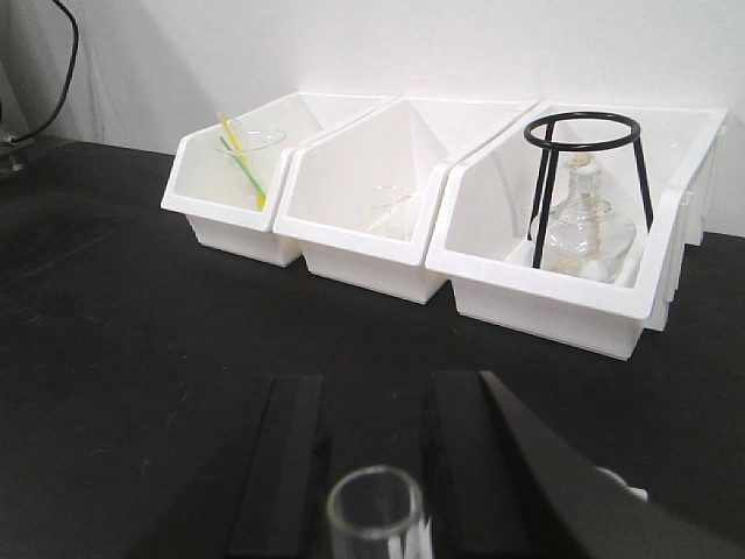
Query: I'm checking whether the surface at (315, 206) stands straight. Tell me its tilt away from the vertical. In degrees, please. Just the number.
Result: 10
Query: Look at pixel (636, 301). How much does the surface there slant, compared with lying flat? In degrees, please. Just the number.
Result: 50
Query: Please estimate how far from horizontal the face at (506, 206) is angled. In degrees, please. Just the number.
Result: 88
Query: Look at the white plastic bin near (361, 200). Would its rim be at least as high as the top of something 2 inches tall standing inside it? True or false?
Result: true
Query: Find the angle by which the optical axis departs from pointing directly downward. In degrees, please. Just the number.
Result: 59
